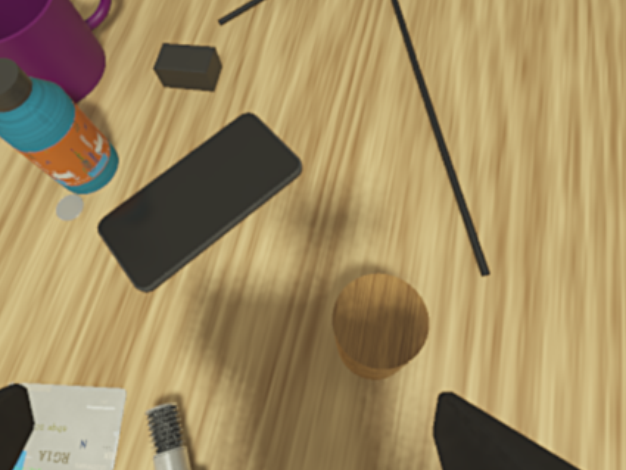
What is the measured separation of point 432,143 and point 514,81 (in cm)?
8.3

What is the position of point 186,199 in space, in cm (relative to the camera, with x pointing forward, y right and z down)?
(32.2, -9.4, -2.6)

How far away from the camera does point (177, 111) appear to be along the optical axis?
14.29 inches

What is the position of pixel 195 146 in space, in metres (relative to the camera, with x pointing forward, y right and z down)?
(0.349, -0.094, -0.070)

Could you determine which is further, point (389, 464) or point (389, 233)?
point (389, 233)

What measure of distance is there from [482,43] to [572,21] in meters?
0.07

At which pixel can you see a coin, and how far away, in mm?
[69, 208], 335 mm

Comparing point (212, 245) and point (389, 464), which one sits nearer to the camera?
point (389, 464)

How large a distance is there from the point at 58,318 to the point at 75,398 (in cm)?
5.8

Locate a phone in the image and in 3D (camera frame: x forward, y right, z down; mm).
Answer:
(198, 201), at (321, -85, -25)

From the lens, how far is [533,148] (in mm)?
324

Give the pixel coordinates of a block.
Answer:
(187,67)

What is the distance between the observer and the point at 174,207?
12.63 inches

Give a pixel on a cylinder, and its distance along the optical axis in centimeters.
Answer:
(379,324), 21.2 centimeters

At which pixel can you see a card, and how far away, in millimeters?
(72,432), 275 millimeters

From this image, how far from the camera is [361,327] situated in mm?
213

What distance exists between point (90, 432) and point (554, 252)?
12.54 inches

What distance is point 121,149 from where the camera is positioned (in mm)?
354

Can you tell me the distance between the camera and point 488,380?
270 mm

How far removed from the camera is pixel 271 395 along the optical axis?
0.28 m

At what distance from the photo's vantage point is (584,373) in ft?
0.88

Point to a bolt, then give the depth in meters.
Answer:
(173, 469), 0.242 meters
